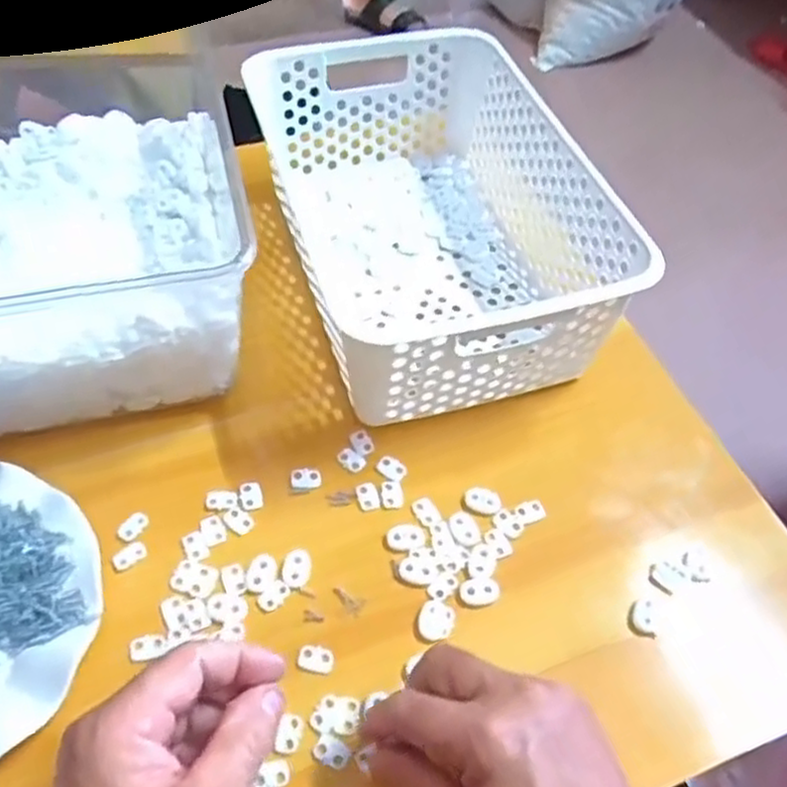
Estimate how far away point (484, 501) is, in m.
0.468
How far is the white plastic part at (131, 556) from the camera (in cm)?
43.8
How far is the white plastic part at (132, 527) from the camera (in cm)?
44.8
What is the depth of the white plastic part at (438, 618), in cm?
42.1
